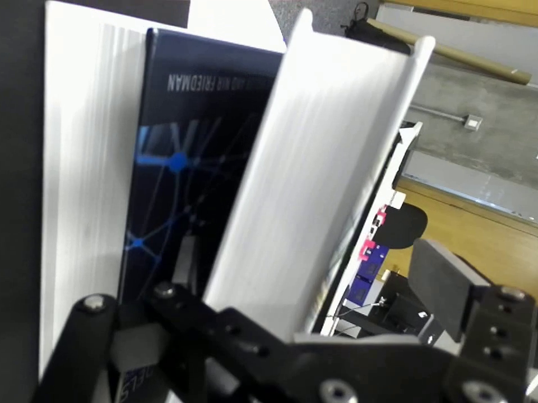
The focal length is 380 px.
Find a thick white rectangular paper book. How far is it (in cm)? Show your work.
Position in the image: (347, 80)
Edges: (254, 146), (371, 194)
Size in the image = √((371 - 254)² + (194 - 146)²) = 126 px
Real size ≈ 4.4 cm
Depth = focal length · real size / size in the image = 380 · 4.4 / 126 = 13.3 cm
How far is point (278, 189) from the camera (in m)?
0.133
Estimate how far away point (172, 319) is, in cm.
10.3
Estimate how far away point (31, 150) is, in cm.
14.6
